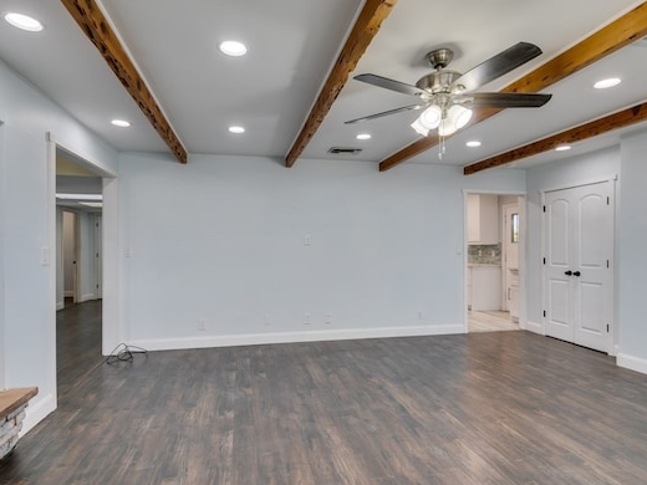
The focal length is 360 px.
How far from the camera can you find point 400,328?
5282mm

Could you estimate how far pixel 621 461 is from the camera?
2.23 m

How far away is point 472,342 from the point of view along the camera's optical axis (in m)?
4.98

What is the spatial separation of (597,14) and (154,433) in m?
3.72

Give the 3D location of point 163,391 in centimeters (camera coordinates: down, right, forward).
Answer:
(136, -146, 325)

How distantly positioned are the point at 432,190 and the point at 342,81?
3489mm

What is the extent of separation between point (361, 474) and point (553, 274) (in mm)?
4522

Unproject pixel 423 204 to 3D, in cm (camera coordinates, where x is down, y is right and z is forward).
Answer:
(-56, 149, 543)

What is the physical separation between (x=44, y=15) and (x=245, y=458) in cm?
271

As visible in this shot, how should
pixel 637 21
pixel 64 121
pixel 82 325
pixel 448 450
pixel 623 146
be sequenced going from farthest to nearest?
pixel 82 325 → pixel 623 146 → pixel 64 121 → pixel 448 450 → pixel 637 21

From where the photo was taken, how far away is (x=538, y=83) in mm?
2520

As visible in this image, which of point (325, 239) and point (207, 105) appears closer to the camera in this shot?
point (207, 105)

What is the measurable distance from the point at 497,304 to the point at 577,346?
107 inches

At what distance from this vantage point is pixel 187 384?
3.41 m

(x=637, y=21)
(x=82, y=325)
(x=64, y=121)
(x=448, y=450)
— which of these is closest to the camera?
(x=637, y=21)

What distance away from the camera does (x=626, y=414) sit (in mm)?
2857

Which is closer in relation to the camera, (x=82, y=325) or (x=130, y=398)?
(x=130, y=398)

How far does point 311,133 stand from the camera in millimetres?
3437

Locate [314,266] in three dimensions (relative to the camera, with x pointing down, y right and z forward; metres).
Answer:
(0.34, -0.14, 5.07)

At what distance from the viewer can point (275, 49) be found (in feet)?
7.28

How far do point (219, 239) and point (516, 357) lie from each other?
3.95 metres

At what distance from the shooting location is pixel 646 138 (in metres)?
3.85
